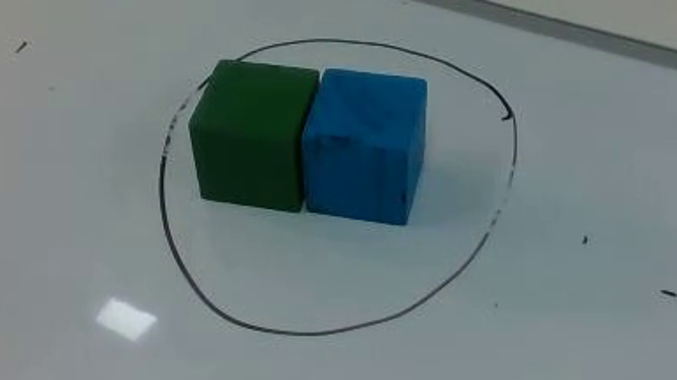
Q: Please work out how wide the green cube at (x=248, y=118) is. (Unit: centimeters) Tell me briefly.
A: Close to 5.0 cm.
